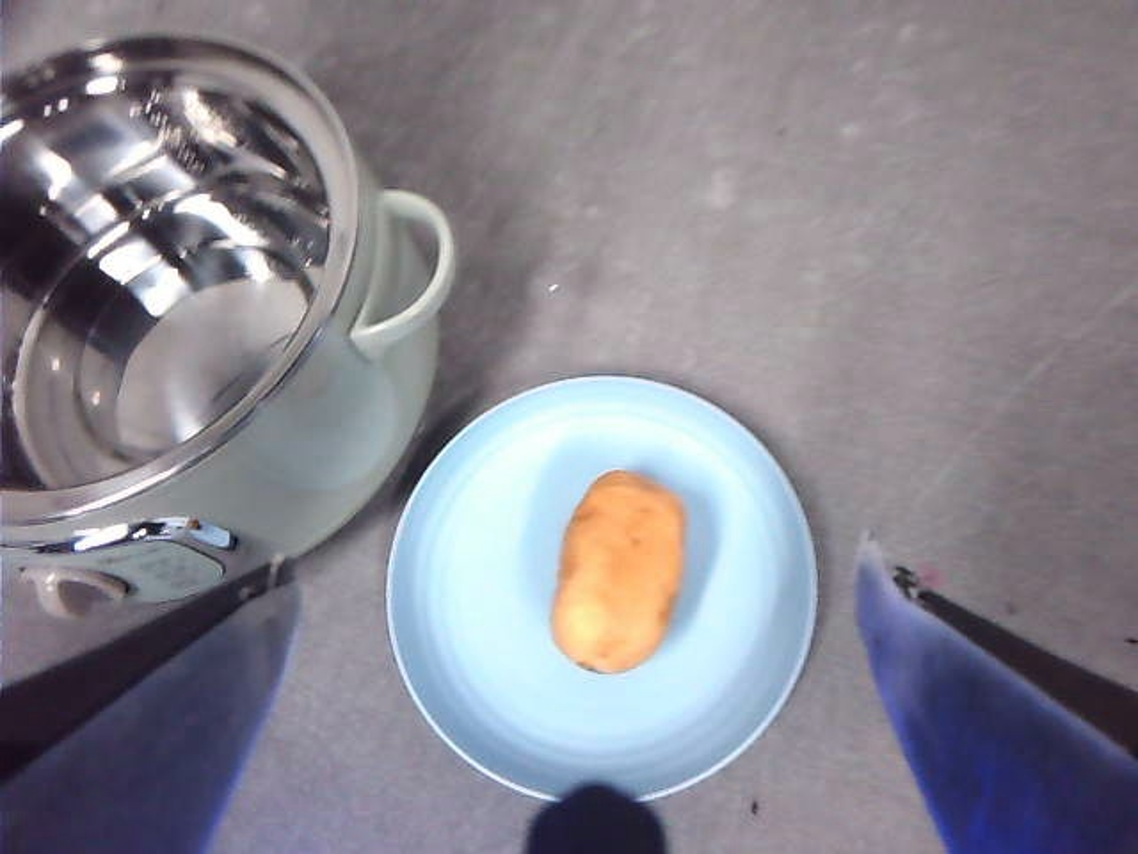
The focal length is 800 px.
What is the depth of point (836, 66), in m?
0.500
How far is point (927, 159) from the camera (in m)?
0.468
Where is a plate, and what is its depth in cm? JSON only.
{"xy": [480, 588], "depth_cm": 39.6}
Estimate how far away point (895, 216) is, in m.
0.457
